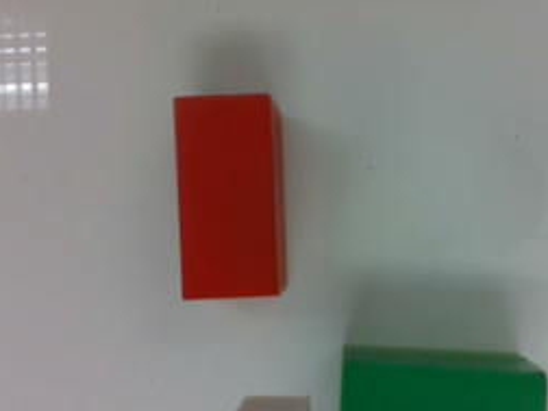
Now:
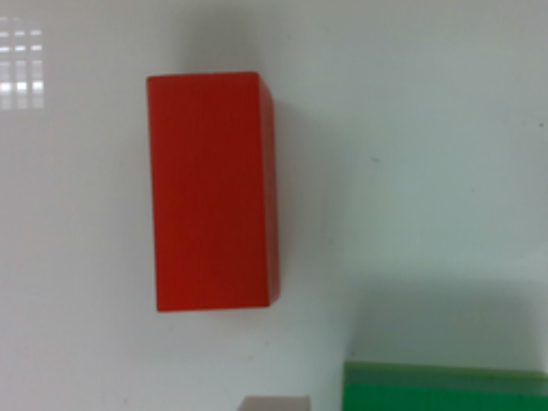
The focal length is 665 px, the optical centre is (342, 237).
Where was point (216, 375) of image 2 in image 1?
[231, 356]
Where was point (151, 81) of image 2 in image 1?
[177, 101]
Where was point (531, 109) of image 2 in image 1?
[508, 123]
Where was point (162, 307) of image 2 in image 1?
[186, 296]
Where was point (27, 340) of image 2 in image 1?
[65, 325]
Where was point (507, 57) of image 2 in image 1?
[487, 77]
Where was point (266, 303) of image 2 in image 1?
[276, 292]
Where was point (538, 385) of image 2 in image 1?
[511, 364]
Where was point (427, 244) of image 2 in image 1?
[416, 241]
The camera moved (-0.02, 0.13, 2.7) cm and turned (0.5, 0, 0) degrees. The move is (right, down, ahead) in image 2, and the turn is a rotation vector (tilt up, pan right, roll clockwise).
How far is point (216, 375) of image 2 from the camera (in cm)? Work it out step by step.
Match in image 1: (231, 356)
Lens distortion: small
With the camera's turn undone = (231, 356) rotated by (-0.5, 0, 0) degrees = (231, 362)
Parallax in x = 231 - 216 = 15 px
Pixels from centre = 231 - 342 = -111 px
Depth = (focal length · move right - pixels from centre · move ahead) / parallax = (665 · (-0.02) - (-111) · 2.7) / 15 = (-13.3 - (-299.7)) / 15 = 286.4 / 15 = 19.1 cm
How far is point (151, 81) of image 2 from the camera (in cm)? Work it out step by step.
Match in image 1: (177, 101)
Lens distortion: small
With the camera's turn undone = (177, 101) rotated by (-0.5, 0, 0) degrees = (177, 107)
Parallax in x = 177 - 151 = 26 px
Pixels from centre = 177 - 342 = -165 px
Depth = (focal length · move right - pixels from centre · move ahead) / parallax = (665 · (-0.02) - (-165) · 2.7) / 26 = (-13.3 - (-445.5)) / 26 = 432.2 / 26 = 16.6 cm
